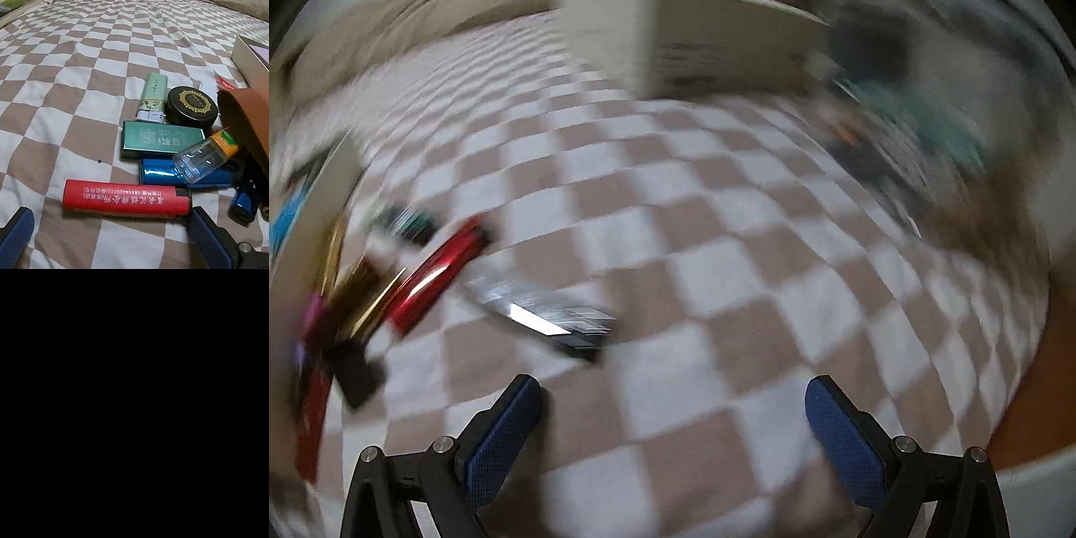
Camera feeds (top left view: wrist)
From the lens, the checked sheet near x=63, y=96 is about 166 millimetres away.
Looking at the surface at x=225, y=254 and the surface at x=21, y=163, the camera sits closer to the surface at x=225, y=254.
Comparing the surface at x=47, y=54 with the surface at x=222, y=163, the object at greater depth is the surface at x=47, y=54.
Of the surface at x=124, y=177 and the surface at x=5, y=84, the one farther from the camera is the surface at x=5, y=84.
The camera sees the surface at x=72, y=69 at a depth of 199 millimetres.
